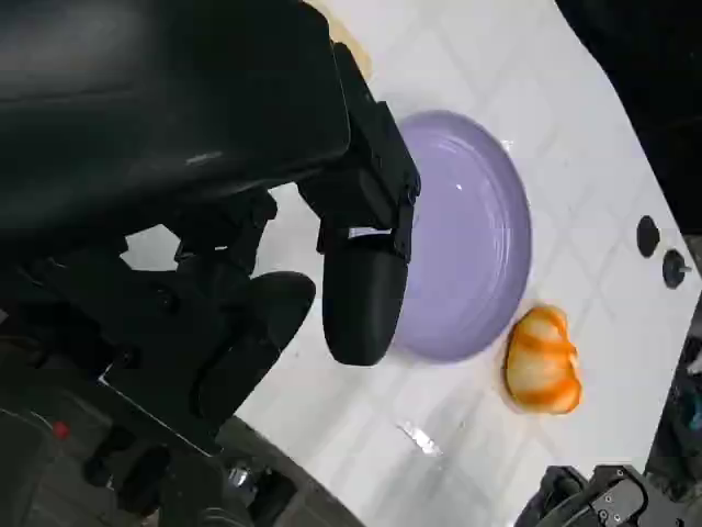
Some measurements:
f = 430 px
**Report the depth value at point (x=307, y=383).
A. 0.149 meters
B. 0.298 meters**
B

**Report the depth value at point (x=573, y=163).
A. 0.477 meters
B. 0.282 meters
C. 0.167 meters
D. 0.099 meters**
A

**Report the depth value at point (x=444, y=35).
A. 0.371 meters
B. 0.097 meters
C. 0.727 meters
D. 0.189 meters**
A

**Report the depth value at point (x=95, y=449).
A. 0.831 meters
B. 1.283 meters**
A

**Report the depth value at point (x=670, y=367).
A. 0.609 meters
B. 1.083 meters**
A

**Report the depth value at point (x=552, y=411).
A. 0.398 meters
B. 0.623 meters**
A

